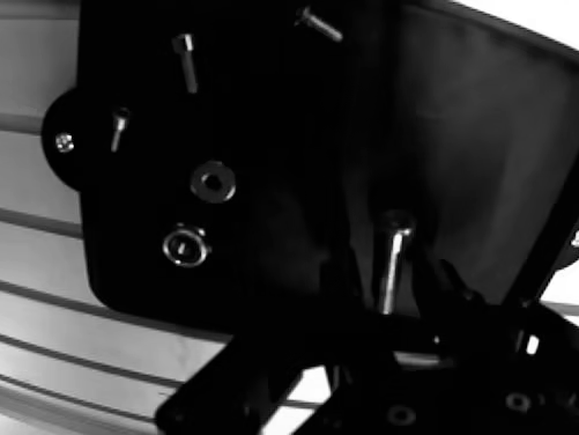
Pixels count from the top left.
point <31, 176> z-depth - 0.18 m.
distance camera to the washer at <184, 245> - 0.18 m.
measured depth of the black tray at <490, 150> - 0.16 m.
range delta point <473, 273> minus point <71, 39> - 0.04 m.
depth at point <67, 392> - 0.26 m.
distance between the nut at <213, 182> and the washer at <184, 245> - 0.03 m.
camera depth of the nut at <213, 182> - 0.17 m.
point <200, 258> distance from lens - 0.17 m.
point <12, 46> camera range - 0.15 m.
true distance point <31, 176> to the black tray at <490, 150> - 0.19 m.
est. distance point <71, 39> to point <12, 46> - 0.03 m.
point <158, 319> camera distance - 0.19 m.
